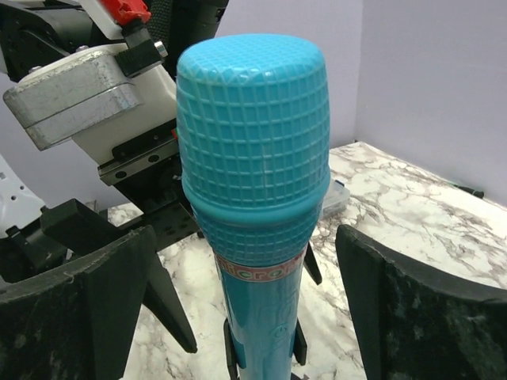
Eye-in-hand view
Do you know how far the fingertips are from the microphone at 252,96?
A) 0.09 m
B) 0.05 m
A

